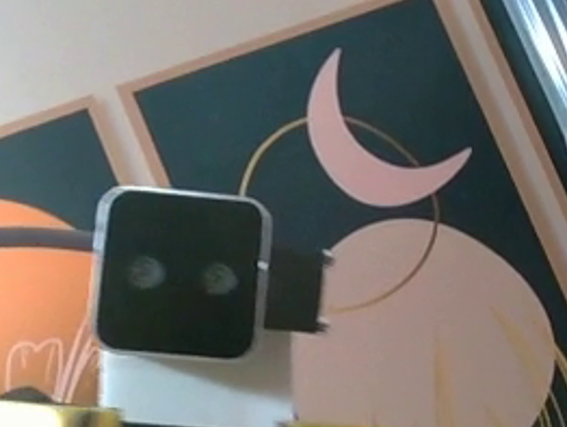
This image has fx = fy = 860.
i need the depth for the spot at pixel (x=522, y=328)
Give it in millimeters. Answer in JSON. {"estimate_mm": 792}
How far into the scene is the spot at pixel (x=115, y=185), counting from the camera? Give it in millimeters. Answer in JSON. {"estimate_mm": 783}
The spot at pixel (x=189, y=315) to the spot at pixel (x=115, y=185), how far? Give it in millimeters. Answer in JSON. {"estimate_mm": 584}
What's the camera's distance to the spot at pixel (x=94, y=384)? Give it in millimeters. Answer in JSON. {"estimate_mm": 741}
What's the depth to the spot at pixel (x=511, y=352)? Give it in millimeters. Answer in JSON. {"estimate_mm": 787}
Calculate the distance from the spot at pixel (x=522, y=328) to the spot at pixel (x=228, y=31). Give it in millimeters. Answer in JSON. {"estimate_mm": 392}
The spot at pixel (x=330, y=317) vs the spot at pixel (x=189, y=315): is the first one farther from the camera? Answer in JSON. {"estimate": true}
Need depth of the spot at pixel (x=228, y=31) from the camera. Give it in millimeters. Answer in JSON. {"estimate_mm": 827}
